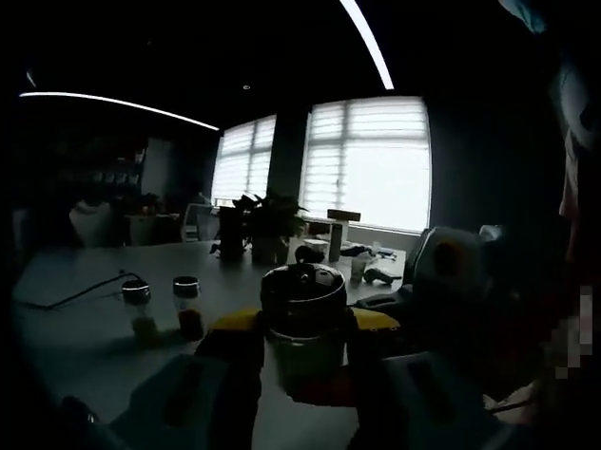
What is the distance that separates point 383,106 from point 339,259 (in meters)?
2.121

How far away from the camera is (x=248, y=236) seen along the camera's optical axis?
969 millimetres

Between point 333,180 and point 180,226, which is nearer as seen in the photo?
point 180,226

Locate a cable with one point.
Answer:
[68, 299]

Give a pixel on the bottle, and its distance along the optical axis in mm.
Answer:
(301,320), 85 mm

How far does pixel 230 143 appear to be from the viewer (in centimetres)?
368.8

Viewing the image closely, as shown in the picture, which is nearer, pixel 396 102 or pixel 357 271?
pixel 357 271

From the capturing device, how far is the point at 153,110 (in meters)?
2.294

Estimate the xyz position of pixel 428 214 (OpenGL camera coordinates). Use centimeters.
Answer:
(135.9, 11.4, -181.6)

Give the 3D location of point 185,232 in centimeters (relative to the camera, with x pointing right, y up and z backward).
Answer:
(-137.2, -8.8, -211.3)

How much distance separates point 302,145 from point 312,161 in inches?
11.04

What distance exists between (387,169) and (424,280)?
2299 mm

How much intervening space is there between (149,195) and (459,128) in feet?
13.765

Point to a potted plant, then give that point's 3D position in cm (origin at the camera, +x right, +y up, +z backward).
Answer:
(267, 225), at (-15.7, -0.2, -95.0)

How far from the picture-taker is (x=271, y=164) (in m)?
2.992

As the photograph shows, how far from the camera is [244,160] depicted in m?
3.423

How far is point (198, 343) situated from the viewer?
0.300 metres

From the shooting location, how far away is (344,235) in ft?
6.021

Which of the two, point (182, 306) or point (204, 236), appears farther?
point (204, 236)

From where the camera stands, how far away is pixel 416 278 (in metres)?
0.149
